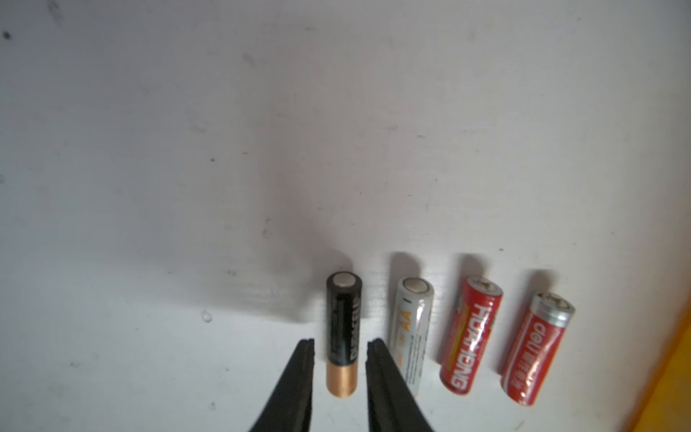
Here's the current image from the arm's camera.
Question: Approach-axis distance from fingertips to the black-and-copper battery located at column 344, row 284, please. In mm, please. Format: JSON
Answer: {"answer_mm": 7}

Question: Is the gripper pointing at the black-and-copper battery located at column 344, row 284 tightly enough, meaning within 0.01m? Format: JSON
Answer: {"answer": false}

